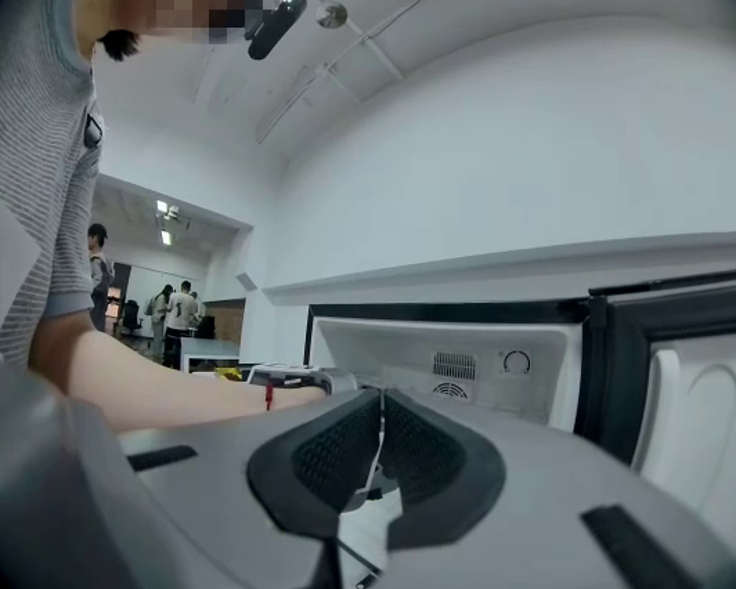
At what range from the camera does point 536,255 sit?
64.1cm

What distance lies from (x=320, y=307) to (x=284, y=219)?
195.5 centimetres

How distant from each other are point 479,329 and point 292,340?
1740 millimetres

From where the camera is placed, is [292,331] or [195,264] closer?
[292,331]

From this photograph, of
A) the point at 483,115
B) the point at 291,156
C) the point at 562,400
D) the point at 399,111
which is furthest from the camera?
the point at 291,156

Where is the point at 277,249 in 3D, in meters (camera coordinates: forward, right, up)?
(1.966, -0.897, 0.440)

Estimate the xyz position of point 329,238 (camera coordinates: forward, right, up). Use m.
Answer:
(1.384, -0.259, 0.379)

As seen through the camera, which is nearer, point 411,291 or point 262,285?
point 411,291

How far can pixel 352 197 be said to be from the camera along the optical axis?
1.307 m

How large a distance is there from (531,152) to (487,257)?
19.46 inches

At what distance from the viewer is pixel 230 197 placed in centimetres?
192.3

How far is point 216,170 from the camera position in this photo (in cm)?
178.8

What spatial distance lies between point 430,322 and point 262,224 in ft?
8.019

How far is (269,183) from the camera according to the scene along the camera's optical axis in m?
2.228

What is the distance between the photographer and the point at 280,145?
213.8 cm

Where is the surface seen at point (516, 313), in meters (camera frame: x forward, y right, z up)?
(0.171, 0.140, -0.018)

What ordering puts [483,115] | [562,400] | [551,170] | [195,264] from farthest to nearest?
[195,264], [483,115], [551,170], [562,400]

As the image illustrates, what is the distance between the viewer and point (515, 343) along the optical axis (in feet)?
1.075

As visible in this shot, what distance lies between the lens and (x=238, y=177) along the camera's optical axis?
196.6 centimetres

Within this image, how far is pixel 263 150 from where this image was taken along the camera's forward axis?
7.025 feet

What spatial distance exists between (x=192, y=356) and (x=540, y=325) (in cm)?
302.8

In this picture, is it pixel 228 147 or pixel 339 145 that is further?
pixel 228 147

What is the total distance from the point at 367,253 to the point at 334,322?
0.812 m
